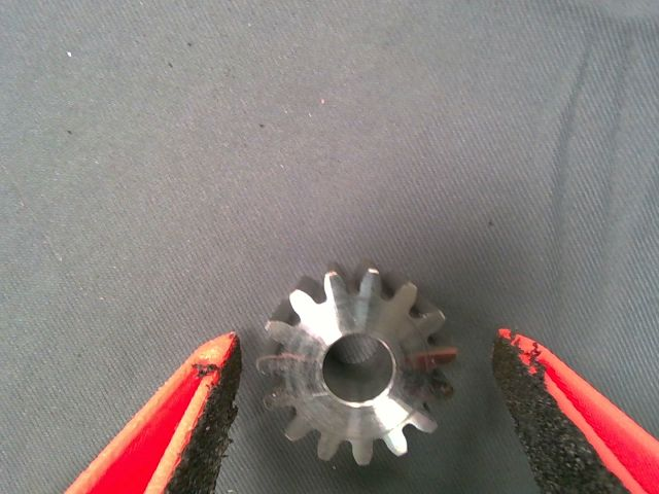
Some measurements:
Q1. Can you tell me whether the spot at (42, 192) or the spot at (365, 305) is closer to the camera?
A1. Pretty sure it's the spot at (365, 305).

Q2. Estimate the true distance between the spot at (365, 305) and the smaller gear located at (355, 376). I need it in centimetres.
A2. My estimate is 2.4 cm.

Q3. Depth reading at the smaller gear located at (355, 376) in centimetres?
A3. Somewhere near 9.5 cm.

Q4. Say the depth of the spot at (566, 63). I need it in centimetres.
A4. It's about 10.6 cm away.

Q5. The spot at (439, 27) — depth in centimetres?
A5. The spot at (439, 27) sits about 10.5 cm away.

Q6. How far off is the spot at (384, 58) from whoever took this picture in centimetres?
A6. It's about 10.5 cm away.

